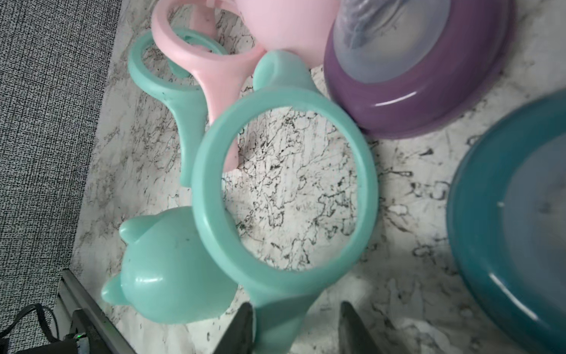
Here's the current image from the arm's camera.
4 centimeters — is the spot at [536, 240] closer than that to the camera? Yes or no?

no

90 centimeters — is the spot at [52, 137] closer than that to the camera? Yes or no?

yes

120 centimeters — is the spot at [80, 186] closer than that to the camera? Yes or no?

yes

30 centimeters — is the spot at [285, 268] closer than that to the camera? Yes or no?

yes

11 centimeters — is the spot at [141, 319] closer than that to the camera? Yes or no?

no

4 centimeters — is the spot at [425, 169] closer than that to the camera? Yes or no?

no

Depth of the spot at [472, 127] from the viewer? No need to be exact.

about 8 centimeters

